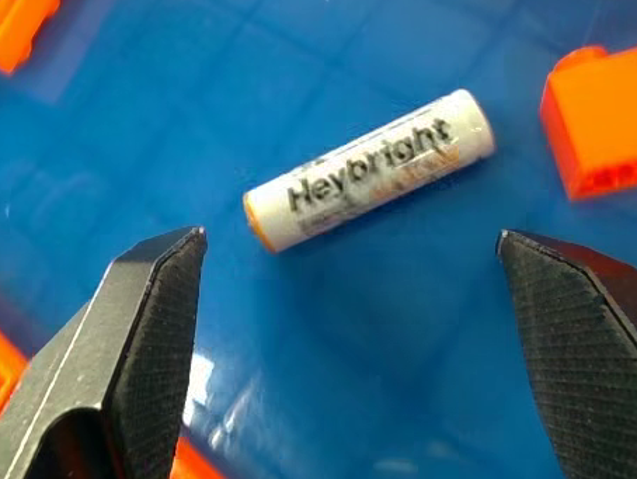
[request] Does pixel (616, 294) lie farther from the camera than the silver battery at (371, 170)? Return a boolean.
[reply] false
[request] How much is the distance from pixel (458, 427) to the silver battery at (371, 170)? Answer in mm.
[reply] 50
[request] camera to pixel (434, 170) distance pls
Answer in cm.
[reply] 10.9
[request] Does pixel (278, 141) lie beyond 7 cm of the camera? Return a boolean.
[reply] true
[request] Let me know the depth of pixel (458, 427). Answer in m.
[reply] 0.103
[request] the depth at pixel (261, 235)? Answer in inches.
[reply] 4.4
